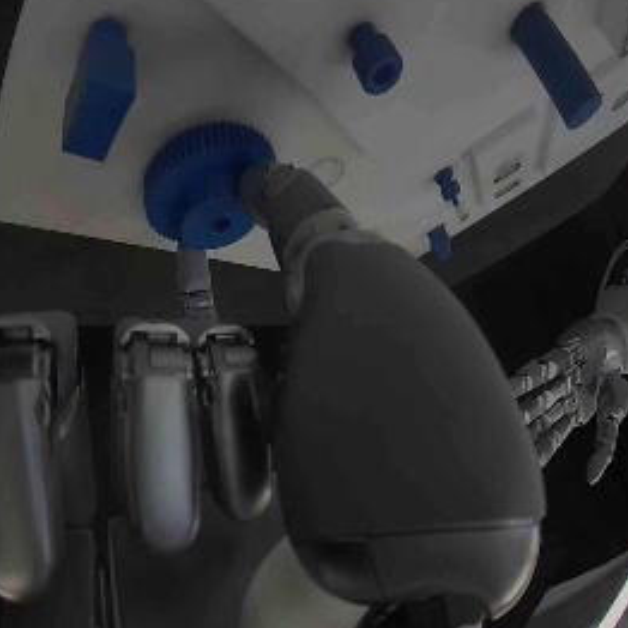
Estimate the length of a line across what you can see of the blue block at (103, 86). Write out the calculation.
Real size ≈ 3.2 cm
Edges: (84, 156), (122, 22)
Size in pixels = √((122 - 84)² + (156 - 22)²) = 139 px
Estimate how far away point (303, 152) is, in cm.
14.7
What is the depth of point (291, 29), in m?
0.077
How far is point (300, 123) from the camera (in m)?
0.130
